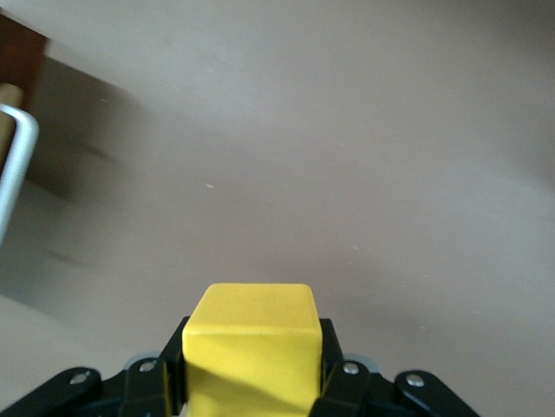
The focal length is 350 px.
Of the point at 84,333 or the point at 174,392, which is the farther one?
the point at 84,333

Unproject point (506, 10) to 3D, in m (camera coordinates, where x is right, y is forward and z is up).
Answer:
(0.293, 0.440, 0.253)

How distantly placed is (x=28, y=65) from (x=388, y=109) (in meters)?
0.422

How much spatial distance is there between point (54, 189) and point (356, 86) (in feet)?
1.487

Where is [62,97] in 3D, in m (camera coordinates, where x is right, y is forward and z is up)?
(-0.304, 0.495, 0.156)

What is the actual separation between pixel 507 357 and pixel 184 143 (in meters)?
0.555

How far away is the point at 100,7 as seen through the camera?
1.559 ft

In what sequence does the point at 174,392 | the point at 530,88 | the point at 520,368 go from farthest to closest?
the point at 520,368
the point at 530,88
the point at 174,392

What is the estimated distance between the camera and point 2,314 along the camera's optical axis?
54.5cm

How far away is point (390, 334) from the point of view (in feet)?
1.657

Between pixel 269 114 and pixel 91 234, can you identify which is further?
pixel 91 234

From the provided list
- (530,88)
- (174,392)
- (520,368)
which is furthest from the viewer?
(520,368)

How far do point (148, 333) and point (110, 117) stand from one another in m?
0.322

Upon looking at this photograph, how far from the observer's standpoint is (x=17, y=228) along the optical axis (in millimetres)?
525

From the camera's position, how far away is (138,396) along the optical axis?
0.099 m

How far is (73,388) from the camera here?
0.341ft

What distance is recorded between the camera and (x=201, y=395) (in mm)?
128

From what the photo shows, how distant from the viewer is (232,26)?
467 mm

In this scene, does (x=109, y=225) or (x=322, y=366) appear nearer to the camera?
(x=322, y=366)

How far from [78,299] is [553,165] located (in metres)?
0.705

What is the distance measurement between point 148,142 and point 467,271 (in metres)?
0.485

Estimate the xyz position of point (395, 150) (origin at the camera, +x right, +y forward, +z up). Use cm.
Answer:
(16.0, 47.2, 7.9)

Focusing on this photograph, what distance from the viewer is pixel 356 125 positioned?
47.1 cm
